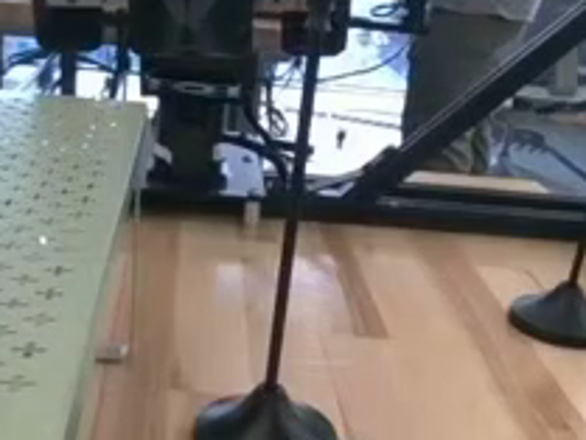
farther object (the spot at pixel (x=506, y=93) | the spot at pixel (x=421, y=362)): the spot at pixel (x=506, y=93)
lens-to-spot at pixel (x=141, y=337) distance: 55 cm
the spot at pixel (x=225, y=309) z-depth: 60 cm
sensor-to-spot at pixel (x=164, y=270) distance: 66 cm
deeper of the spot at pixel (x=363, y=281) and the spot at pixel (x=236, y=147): the spot at pixel (x=236, y=147)
